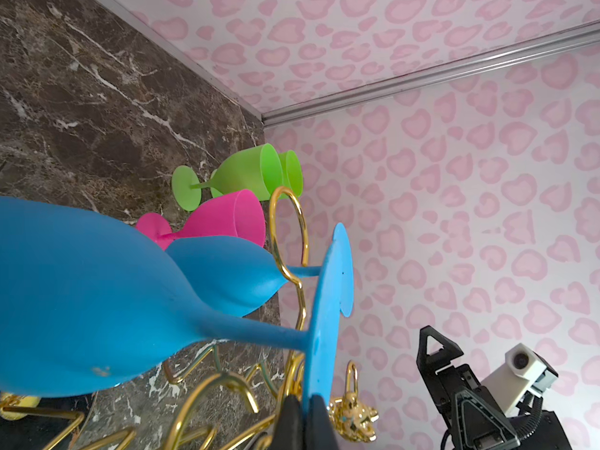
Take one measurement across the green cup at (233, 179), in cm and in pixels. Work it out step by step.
Real size ~ 18.6 cm
Endpoints: (174, 195), (281, 167)
Size in the image = sqrt((281 - 174)**2 + (195 - 167)**2) = 111 px
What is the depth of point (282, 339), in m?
0.11
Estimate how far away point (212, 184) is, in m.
0.53
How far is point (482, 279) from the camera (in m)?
0.79
